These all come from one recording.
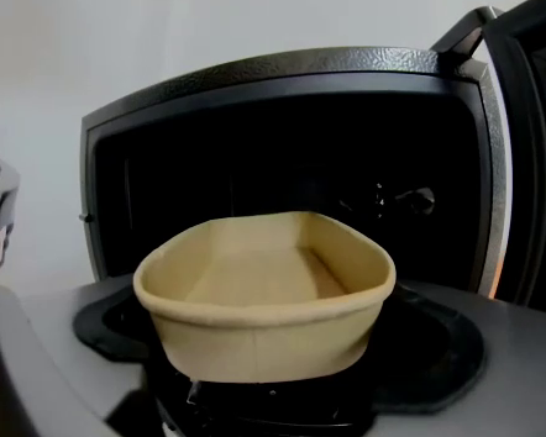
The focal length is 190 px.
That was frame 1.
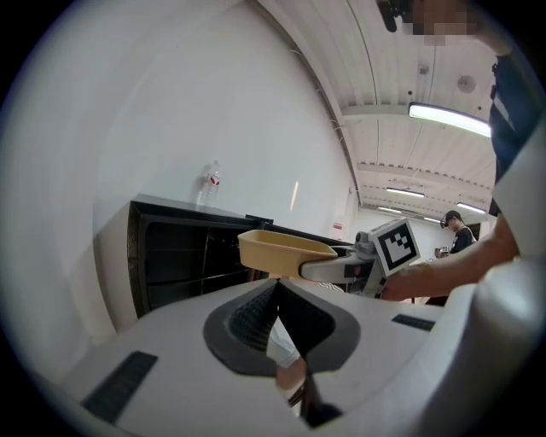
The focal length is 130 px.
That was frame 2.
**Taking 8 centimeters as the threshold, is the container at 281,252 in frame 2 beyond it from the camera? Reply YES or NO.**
YES

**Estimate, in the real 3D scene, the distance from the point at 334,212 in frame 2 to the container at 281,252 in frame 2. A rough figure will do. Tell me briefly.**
Best guess: 275 centimeters.

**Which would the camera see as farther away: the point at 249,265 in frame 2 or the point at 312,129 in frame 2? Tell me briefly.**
That's the point at 312,129 in frame 2.

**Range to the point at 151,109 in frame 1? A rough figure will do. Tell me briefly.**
The camera is 11 centimeters from the point at 151,109 in frame 1.

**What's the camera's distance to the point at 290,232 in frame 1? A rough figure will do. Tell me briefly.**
Maybe 20 centimeters.

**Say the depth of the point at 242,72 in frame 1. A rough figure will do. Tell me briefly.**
I'd say 10 centimeters.

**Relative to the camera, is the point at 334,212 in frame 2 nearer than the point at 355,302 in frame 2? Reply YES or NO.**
NO

